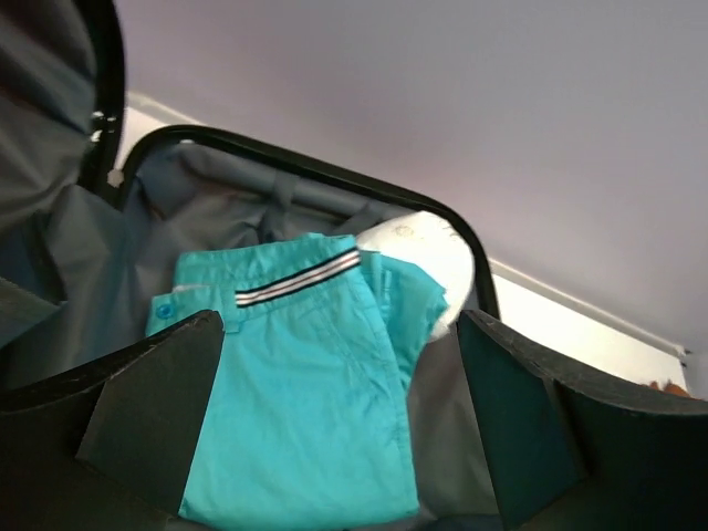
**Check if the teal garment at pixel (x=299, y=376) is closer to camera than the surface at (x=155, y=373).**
No

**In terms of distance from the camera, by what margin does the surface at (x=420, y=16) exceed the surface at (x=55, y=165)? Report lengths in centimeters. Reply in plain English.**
by 9.2 centimeters

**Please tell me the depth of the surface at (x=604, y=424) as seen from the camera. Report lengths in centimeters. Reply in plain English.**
Roughly 6.5 centimeters from the viewpoint.

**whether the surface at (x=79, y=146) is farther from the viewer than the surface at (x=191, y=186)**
No

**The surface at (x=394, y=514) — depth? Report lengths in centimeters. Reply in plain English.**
Its depth is about 38.5 centimeters.

